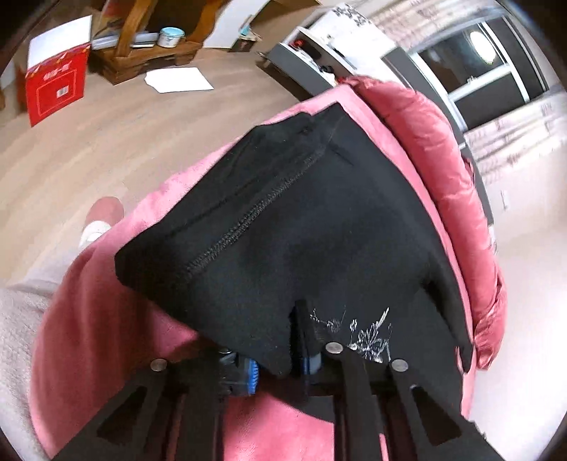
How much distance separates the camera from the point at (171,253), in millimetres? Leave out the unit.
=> 93
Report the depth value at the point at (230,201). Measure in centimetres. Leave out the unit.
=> 12
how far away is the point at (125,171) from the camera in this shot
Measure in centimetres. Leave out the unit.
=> 51
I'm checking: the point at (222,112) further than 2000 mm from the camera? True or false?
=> False.
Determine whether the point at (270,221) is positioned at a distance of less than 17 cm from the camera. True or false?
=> True.
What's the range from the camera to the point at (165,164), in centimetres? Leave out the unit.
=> 60
